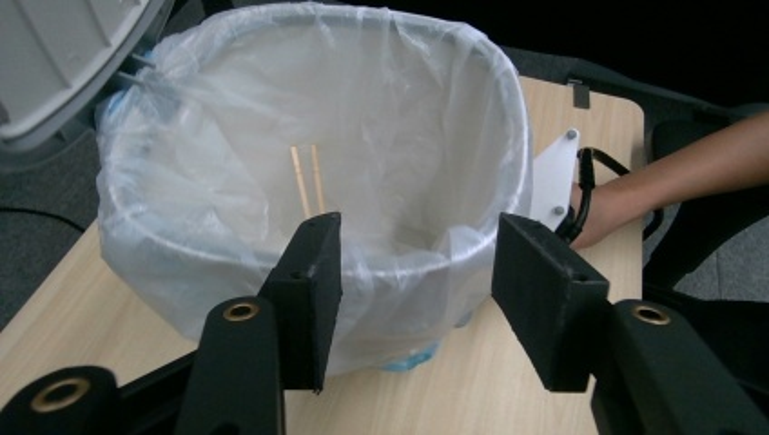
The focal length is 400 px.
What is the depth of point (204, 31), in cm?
23.8
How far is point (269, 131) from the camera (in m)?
0.320
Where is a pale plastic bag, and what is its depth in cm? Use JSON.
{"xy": [272, 164], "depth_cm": 34.0}
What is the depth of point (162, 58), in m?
0.219
